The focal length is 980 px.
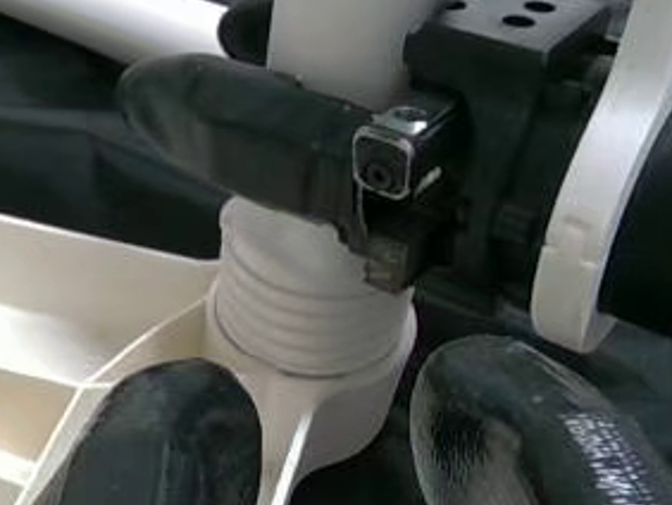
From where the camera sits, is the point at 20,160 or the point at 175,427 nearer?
the point at 175,427

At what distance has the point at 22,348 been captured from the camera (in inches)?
9.35

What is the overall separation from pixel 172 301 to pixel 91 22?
0.479ft

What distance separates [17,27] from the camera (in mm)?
373

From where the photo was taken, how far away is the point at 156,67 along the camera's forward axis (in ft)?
0.648

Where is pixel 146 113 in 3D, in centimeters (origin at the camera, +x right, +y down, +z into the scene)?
(-3.8, -2.8, 19.9)

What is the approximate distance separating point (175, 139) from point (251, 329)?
0.046 m

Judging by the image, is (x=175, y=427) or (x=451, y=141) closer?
(x=175, y=427)

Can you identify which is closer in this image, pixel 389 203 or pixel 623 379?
pixel 389 203

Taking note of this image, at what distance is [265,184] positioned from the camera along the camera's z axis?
7.36 inches

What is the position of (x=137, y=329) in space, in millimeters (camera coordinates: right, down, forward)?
(-51, 20, 247)

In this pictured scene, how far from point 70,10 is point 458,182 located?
0.218 meters

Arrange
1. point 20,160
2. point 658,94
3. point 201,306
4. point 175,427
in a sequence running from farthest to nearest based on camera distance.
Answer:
point 20,160 → point 201,306 → point 658,94 → point 175,427

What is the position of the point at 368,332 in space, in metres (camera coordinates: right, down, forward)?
(0.007, 0.018, 0.215)

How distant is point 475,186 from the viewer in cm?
17.9

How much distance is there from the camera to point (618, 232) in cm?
16.8

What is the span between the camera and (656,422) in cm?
26.9

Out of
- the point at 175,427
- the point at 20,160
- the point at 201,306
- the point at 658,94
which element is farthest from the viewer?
the point at 20,160

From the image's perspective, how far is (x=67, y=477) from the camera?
0.072 m

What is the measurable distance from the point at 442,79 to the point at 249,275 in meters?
0.060

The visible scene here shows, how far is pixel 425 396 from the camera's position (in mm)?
98

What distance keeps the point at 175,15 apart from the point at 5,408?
17.6 cm
